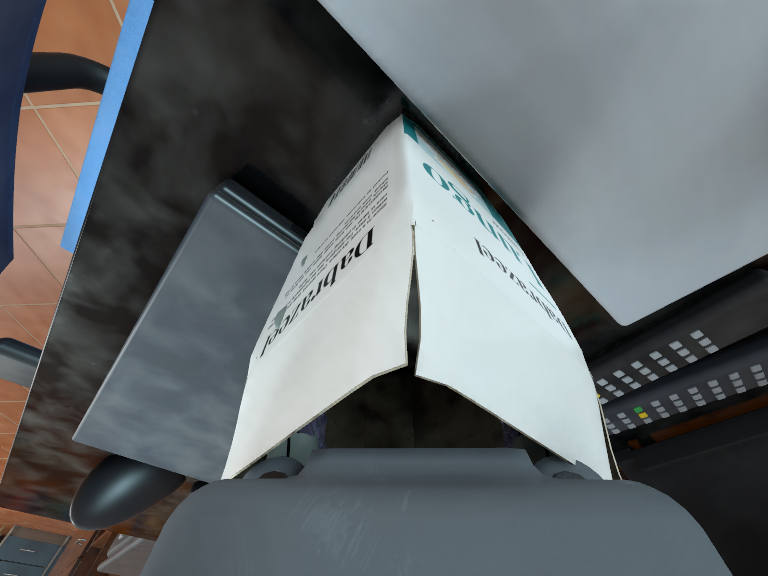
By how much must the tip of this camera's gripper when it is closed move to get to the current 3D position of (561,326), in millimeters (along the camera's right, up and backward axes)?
(44, -23, 44)

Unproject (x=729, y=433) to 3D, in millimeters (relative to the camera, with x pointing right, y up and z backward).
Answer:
(329, -138, -302)

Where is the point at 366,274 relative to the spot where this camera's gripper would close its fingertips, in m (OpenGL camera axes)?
(-0.013, -0.008, 0.076)

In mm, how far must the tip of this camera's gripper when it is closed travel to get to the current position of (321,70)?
100

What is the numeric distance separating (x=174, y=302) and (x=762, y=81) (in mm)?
301

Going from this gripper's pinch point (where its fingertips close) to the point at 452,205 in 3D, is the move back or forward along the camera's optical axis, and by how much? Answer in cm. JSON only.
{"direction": "back", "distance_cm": 5.0}

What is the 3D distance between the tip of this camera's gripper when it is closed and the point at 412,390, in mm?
61

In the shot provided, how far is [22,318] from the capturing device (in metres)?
1.323

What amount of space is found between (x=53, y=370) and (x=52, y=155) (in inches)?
39.45

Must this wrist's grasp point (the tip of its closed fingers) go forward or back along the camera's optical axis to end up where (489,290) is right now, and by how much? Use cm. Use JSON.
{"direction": "back", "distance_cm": 7.2}

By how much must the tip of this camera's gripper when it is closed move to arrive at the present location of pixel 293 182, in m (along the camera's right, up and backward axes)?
(-0.061, 0.050, -0.043)

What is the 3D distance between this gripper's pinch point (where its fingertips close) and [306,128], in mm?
91

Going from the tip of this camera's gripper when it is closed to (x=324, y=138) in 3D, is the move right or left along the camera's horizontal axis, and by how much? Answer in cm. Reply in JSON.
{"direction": "left", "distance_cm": 4.1}

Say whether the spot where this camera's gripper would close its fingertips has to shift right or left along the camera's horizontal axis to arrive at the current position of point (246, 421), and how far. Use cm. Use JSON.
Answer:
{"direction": "left", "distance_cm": 4.2}

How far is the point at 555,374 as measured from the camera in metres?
0.071

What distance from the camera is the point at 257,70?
5.90 inches

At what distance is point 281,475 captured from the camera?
0.196ft

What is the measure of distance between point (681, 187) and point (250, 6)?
20.5cm

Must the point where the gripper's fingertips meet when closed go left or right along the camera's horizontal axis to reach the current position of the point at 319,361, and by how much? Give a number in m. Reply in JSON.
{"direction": "left", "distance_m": 0.021}

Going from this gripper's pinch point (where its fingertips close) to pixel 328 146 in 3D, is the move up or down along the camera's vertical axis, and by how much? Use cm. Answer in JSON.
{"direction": "up", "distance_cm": 6.5}
